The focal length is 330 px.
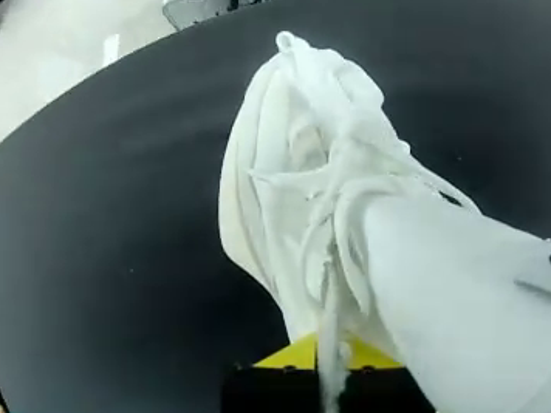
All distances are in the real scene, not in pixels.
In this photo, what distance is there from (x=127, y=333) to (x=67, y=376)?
0.13m

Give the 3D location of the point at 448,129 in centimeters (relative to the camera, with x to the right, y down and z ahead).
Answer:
(13.7, -6.4, 23.1)

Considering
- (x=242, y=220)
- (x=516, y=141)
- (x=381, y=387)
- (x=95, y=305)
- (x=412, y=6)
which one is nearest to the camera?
(x=381, y=387)

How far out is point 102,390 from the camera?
0.896 feet

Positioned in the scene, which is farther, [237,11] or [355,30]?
[237,11]

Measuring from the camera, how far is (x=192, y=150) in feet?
0.89

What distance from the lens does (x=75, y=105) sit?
0.31m

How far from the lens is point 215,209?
260 mm

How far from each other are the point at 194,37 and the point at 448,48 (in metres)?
0.24

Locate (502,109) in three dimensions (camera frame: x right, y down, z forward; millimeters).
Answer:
(191, -88, 222)

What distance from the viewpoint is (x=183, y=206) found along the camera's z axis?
0.27 metres

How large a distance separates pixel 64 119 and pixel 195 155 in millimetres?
197

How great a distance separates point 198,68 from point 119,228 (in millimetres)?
163

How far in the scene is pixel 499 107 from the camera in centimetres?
22.3

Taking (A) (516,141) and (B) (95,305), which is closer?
(A) (516,141)

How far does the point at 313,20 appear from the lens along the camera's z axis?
0.26 metres

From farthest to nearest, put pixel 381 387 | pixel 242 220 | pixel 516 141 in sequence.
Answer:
pixel 516 141
pixel 242 220
pixel 381 387

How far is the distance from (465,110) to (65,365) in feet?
1.59

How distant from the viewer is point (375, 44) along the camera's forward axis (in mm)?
250

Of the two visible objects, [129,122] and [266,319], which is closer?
[266,319]

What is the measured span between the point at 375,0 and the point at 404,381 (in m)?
0.31

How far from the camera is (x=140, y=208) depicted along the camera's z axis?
27.7cm

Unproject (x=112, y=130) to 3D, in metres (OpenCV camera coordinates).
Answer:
(-0.167, -0.076, 0.294)
